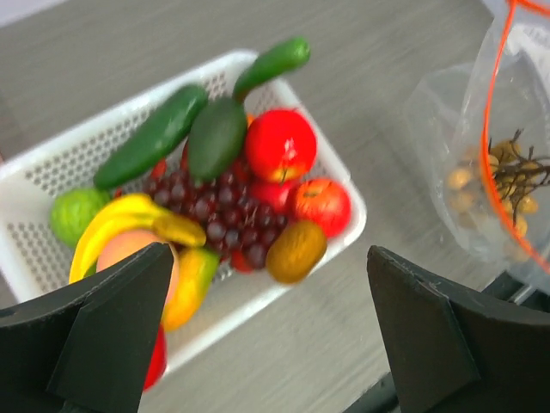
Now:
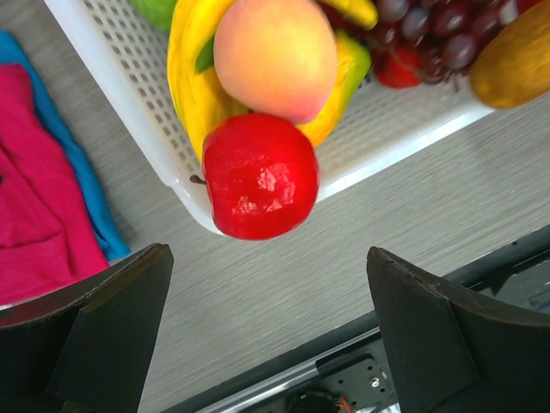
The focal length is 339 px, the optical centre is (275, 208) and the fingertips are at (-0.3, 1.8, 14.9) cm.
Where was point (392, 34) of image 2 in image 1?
[221, 246]
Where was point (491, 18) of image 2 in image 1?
[271, 234]
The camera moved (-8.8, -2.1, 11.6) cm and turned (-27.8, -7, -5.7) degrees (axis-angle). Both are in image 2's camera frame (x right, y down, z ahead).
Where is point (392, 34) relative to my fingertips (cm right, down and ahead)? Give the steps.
Match in image 1: (221, 246)
Lens distortion: small
Without the rotation = (221, 246) rotated by (27.8, 7, 5.7) degrees = (266, 72)
Parallax in x = 266 - 392 = -126 px
Pixels from centre = 266 - 275 = -9 px
Depth = (focal length × move right - pixels from centre × move ahead) / parallax = (339 × (-8.8) - (-9) × 11.6) / (-126) = (-2983.2 - (-104.4)) / (-126) = -2878.8 / (-126) = 22.8 cm
Right of the camera ≈ 8.0 cm
Down from the camera ≈ -11.8 cm
Offset = (right, down, depth) - fingertips = (8.0, -11.8, 22.8) - (-0.3, 1.8, 14.9) = (8.3, -13.6, 7.9) cm
Would the fingertips close on that exact spot? no
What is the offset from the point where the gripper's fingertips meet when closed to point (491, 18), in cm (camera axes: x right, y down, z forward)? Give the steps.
Match in image 1: (271, 234)
Lens distortion: small
Without the rotation = (271, 234) rotated by (27.8, 7, 5.7) degrees = (321, 63)
Parallax in x = 321 - 491 = -170 px
Pixels from centre = 321 - 275 = 46 px
Depth = (focal length × move right - pixels from centre × move ahead) / parallax = (339 × (-8.8) - 46 × 11.6) / (-170) = (-2983.2 - 533.6) / (-170) = -3516.8 / (-170) = 20.7 cm
Right of the camera ≈ 13.4 cm
Down from the camera ≈ -11.8 cm
Offset = (right, down, depth) - fingertips = (13.4, -11.8, 20.7) - (-0.3, 1.8, 14.9) = (13.7, -13.6, 5.8) cm
Would the fingertips close on that exact spot? no
